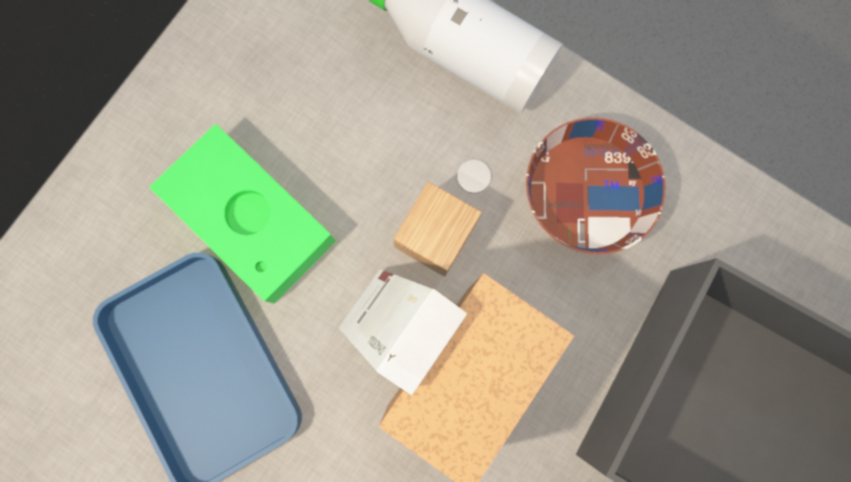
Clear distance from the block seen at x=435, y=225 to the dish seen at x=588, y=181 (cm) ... 4
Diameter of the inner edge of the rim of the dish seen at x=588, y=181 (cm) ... 10
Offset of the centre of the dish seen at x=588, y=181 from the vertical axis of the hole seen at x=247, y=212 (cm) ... 24
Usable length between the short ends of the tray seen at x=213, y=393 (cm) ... 14
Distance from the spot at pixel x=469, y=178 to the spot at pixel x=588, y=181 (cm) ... 9
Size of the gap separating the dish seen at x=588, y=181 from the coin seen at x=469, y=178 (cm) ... 3
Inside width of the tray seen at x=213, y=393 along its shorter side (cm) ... 9
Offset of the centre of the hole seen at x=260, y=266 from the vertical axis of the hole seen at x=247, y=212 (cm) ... 4
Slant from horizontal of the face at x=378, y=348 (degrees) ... 72
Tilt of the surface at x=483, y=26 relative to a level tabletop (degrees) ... 3
